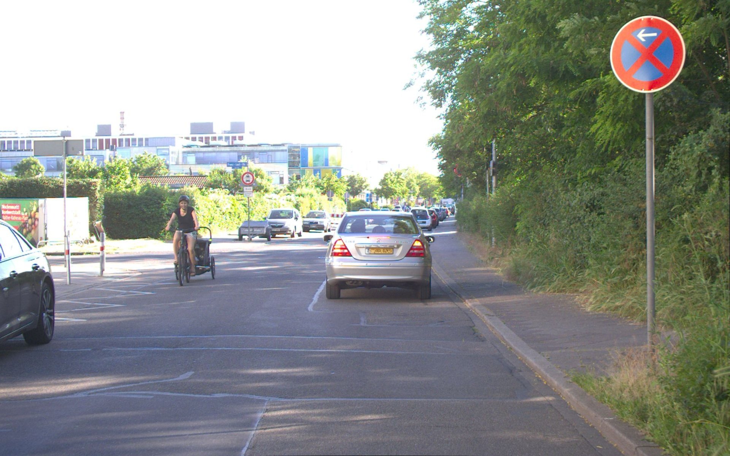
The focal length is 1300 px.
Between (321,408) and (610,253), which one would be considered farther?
(610,253)

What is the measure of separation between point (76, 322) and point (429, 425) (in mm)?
9466

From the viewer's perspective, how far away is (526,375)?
39.4 feet

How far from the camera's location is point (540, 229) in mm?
25599

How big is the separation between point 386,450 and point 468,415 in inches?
61.4

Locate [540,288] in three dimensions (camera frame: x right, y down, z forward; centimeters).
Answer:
(291, 106, 2128)

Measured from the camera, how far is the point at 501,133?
1229 inches

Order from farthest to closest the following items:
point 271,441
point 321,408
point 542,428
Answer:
point 321,408 → point 542,428 → point 271,441

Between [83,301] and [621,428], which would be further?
[83,301]

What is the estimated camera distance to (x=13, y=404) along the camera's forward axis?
10.1 metres

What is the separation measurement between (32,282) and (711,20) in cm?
1005

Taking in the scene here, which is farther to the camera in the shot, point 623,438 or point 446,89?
point 446,89

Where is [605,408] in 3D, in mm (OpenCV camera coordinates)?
(1781, 1348, 9542)

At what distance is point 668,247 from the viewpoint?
1650 cm

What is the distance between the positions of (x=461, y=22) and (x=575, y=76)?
11489 millimetres

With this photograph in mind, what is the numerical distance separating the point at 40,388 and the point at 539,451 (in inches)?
186

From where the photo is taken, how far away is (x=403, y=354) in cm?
1351

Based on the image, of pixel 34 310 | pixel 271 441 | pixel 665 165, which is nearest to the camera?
pixel 271 441

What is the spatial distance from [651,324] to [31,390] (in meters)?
7.45

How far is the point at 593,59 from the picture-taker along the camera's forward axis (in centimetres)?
1889

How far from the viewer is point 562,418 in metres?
9.49

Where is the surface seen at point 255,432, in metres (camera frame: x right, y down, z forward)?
(-0.73, 1.42, 8.90)

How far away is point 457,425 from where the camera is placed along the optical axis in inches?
359
